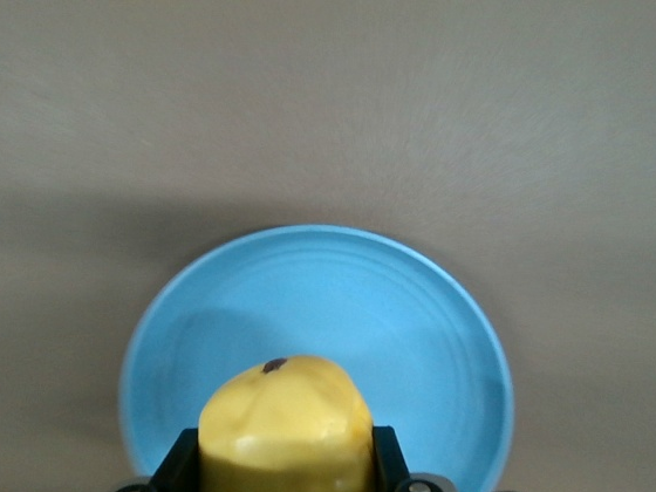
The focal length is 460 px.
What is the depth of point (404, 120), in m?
0.219
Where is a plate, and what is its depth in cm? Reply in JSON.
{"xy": [347, 295], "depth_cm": 22.8}
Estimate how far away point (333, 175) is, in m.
0.226
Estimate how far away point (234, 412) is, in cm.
14.6
